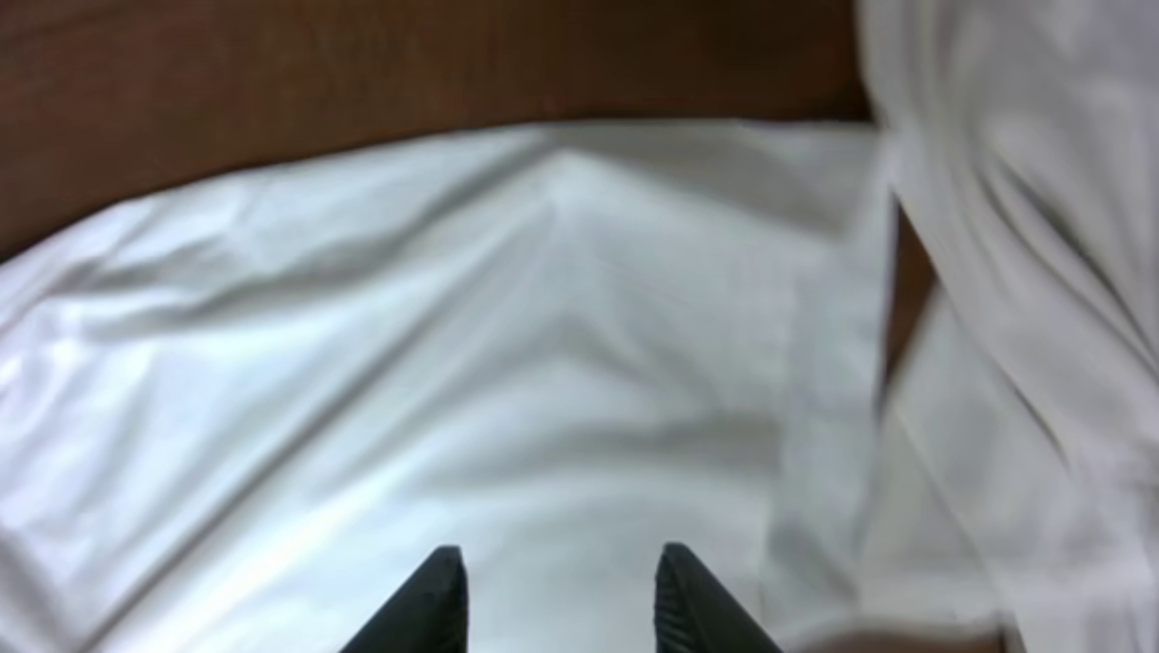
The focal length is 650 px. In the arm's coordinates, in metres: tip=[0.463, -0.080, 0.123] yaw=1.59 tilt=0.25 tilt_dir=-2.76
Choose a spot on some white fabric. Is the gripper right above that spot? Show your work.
White fabric: at (501, 341)
Going straight down, the gripper lands at: (598, 386)
Gap right in the image ≈ -0.034 m
Gap up in the image ≈ 0.016 m
Image right, in the arm's axes = (cos(yaw), sin(yaw)) = (cos(1.59), sin(1.59)) = (-0.019, 1.000)
Image up, in the arm's axes = (-sin(yaw), cos(yaw)) = (-1.000, -0.019)
Move = gap right × image right + gap up × image up = -0.034 × (-0.019, 1.000) + 0.016 × (-1.000, -0.019) = (-0.015, -0.034) m
Goal = tip + move = (0.463, -0.080) + (-0.015, -0.034) = (0.448, -0.114) m
Length of the move = √((-0.015)² + (-0.034)²) = 0.037 m
Lined up (within 0.02 m)? 0.037 ≥ 0.02, so no
